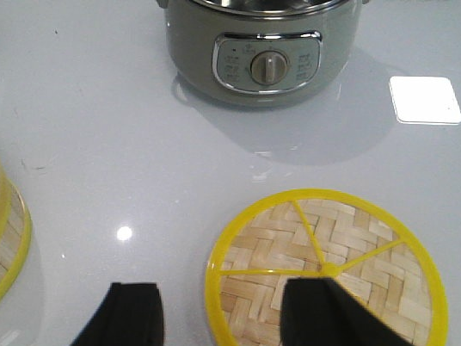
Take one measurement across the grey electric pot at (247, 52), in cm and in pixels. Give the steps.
Physical span ≈ 22.0 cm
Opposite edges: (170, 53), (348, 53)
Span in pixels = 348 - 170 = 178 px
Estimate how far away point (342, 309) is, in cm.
9.0
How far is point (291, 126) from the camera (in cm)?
53.7
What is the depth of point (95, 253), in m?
0.44
